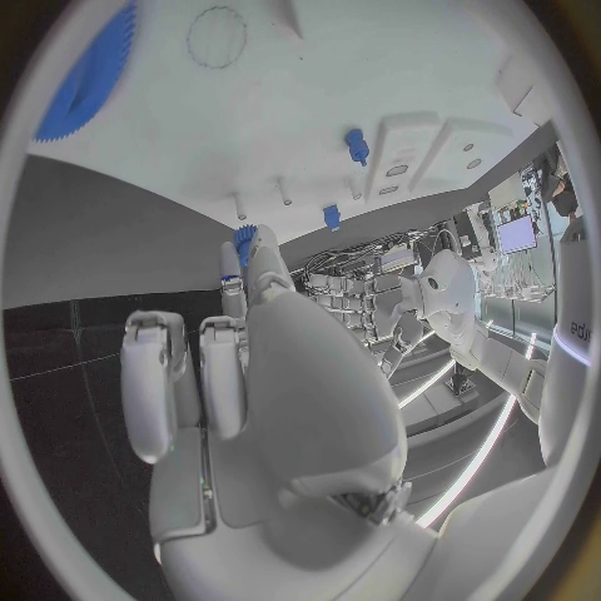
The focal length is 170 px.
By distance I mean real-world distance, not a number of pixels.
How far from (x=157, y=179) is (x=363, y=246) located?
0.536 metres

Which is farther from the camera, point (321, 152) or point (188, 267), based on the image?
point (188, 267)

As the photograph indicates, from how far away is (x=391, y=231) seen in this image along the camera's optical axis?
43.1 cm

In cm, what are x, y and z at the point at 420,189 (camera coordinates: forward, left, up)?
(17.5, -17.4, 12.3)

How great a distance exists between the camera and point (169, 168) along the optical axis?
0.259 feet

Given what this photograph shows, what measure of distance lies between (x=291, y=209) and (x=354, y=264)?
1.573 feet

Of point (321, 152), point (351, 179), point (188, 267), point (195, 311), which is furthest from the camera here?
point (195, 311)

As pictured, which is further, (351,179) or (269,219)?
(269,219)

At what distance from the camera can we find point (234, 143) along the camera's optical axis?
0.278 ft

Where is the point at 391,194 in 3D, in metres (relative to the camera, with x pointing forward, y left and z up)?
(0.183, -0.127, 0.111)

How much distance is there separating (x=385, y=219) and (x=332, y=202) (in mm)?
195

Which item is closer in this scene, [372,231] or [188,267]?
[188,267]

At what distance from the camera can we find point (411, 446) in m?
2.124

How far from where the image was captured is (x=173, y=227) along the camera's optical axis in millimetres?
144

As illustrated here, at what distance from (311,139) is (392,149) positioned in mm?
70

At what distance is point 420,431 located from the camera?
7.464 feet

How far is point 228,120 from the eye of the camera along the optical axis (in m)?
0.068

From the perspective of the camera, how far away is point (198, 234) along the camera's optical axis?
7.09 inches

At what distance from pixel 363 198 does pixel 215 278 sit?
0.374 metres

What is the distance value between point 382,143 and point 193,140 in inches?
5.24

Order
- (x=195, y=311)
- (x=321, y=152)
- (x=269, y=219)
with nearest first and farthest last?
(x=321, y=152) < (x=269, y=219) < (x=195, y=311)

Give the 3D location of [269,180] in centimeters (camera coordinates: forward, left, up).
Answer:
(13.1, 2.1, 8.3)

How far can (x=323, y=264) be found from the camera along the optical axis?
0.595 meters
